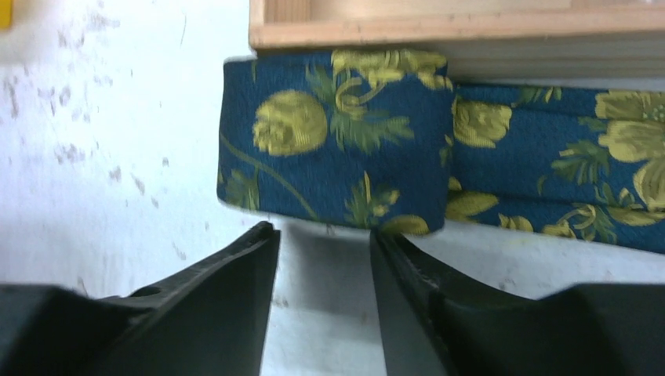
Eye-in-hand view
more remote of the point at (541, 313) and the point at (471, 284): The point at (471, 284).
the point at (506, 201) z distance from camera: 13 centimetres.
the point at (622, 337) camera depth: 3 centimetres.
nearest pick (the point at (510, 19), the point at (560, 195)): The point at (510, 19).
the point at (337, 44) z distance from camera: 11 centimetres.
